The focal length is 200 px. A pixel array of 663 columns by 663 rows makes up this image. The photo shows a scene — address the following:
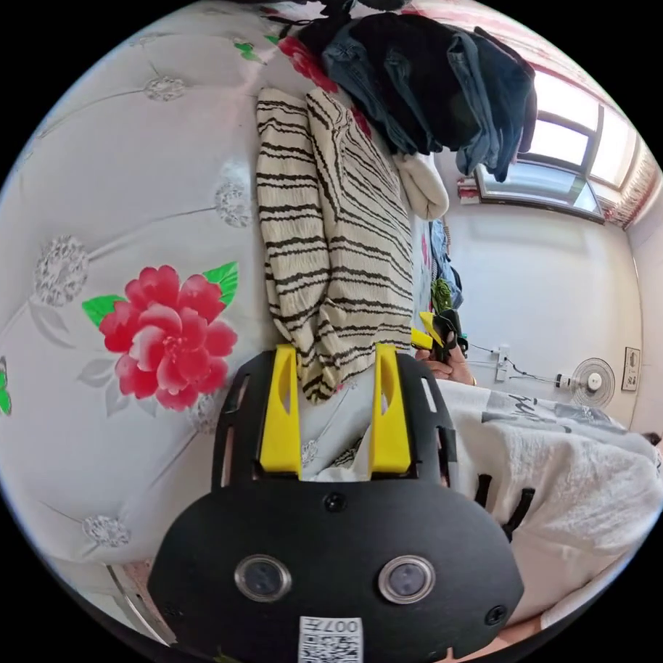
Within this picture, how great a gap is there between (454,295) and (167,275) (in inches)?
51.50

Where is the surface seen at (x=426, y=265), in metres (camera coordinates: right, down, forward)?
(0.425, -0.302, 0.841)

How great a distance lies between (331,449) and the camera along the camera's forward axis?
23.6 cm

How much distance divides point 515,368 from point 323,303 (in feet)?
7.437

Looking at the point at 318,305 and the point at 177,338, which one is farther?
the point at 318,305

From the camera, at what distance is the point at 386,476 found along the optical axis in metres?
0.058

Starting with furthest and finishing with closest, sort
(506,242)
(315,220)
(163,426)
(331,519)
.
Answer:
(506,242), (315,220), (163,426), (331,519)

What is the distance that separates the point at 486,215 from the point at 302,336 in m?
2.561

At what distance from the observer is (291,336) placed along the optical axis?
0.158 metres

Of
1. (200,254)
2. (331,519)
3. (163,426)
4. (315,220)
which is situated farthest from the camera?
(315,220)

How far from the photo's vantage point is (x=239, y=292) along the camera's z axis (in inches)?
5.37

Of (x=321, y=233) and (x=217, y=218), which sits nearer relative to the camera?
(x=217, y=218)

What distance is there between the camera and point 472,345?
69.42 inches

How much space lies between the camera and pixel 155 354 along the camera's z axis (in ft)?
0.294

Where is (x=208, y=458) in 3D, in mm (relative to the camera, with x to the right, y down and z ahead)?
(-87, 86, 110)

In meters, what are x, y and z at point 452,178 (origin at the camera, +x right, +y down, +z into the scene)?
(1.256, -1.649, 1.589)

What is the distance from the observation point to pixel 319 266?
0.175m

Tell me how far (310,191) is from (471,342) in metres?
2.160

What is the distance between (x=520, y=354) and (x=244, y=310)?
2.328 meters

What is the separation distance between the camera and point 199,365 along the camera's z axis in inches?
4.43

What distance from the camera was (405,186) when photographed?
1.604 feet

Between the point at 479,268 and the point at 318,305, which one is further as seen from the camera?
the point at 479,268

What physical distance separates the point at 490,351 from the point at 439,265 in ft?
4.143
